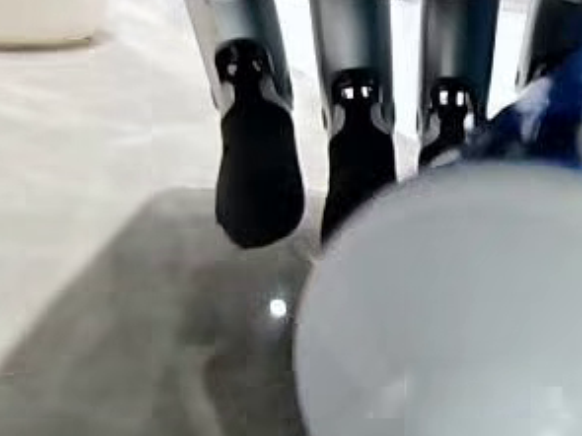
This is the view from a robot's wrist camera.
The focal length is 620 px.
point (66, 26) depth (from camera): 12.7 inches
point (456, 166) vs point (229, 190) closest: point (456, 166)
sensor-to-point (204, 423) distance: 5.3 inches
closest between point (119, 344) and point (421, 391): point (421, 391)
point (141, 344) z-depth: 6.0 inches
